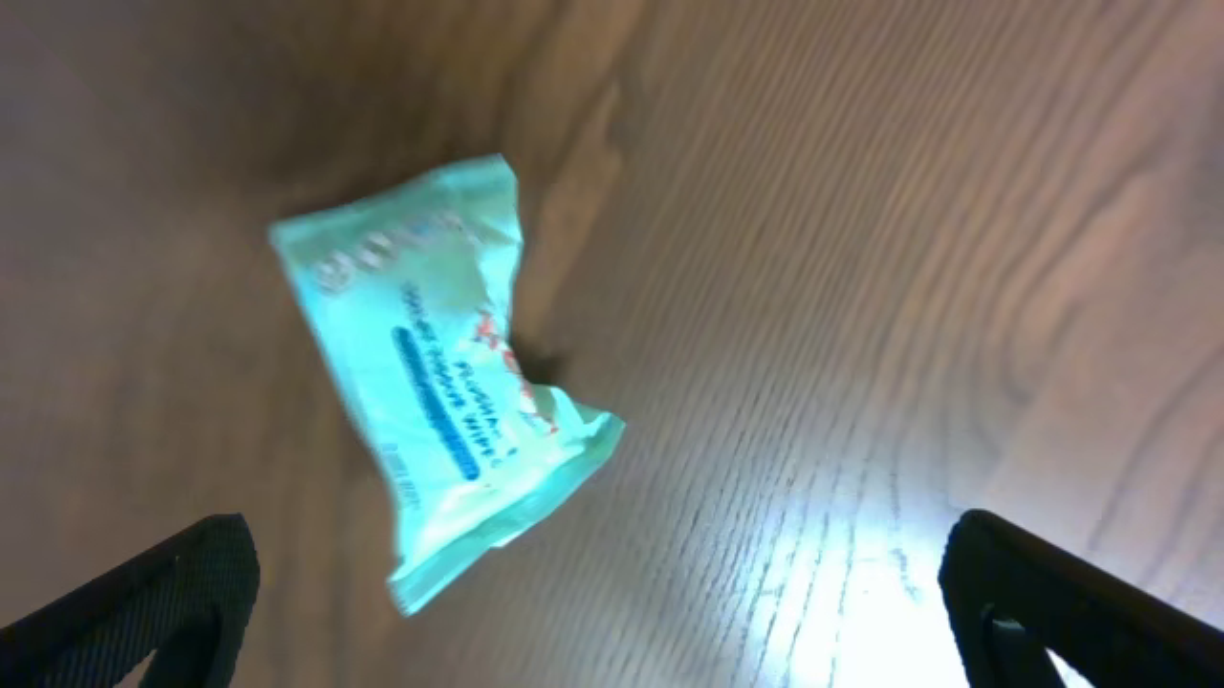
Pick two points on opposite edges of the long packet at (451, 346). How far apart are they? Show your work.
Actual size ≈ 12.0 cm
Edge pixels: (398, 188), (515, 534)
Apparent size = √((515 - 398)² + (534 - 188)²) = 365 px
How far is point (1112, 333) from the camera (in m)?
0.24
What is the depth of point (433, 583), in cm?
18.8
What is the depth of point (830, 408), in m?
0.23
